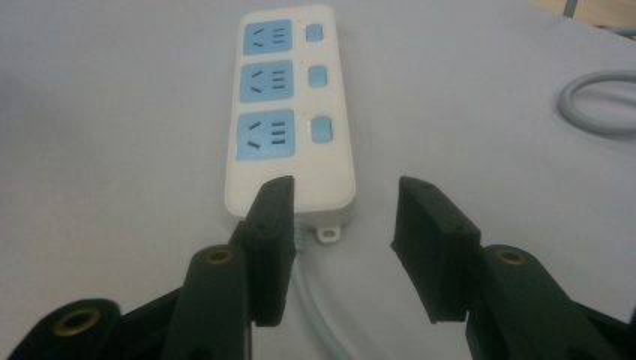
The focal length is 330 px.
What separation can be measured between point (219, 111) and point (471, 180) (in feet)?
0.580

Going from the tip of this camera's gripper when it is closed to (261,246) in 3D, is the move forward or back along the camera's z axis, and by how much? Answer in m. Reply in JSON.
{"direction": "back", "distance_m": 0.039}

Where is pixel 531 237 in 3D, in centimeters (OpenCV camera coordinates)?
(11.9, 3.2, 17.9)

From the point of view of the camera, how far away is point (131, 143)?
23.0cm

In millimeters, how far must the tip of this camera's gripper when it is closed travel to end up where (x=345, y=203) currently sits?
55

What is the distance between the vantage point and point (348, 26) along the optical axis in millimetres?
269

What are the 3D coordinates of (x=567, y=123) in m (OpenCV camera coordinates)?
(0.164, -0.037, 0.211)

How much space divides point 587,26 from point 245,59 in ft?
0.856

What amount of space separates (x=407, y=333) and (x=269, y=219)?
120 mm

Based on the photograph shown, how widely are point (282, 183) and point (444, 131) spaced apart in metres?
0.153

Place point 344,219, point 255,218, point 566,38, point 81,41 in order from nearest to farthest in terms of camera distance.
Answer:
point 255,218, point 344,219, point 566,38, point 81,41

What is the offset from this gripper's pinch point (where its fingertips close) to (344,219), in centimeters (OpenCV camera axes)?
(0.6, 1.3, 6.6)

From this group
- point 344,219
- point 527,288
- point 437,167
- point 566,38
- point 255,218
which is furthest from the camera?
point 566,38

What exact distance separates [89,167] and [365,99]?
19.8 centimetres

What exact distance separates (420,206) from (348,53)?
0.201m

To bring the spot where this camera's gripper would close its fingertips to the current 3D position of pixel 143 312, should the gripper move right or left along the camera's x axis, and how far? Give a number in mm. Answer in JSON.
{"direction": "left", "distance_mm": 43}

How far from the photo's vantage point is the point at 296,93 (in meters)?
0.202

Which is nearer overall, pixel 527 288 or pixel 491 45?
pixel 527 288

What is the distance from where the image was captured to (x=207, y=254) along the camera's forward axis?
7.1cm

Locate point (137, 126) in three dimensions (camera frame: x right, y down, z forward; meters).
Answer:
(-0.131, -0.040, 0.236)

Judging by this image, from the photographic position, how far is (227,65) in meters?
0.258

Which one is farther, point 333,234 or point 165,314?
point 333,234

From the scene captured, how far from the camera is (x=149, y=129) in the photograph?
234mm

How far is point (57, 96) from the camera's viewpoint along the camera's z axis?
0.258m

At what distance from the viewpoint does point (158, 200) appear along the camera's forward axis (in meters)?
0.207

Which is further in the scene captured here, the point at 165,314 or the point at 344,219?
the point at 344,219

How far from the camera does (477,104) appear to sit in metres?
0.223
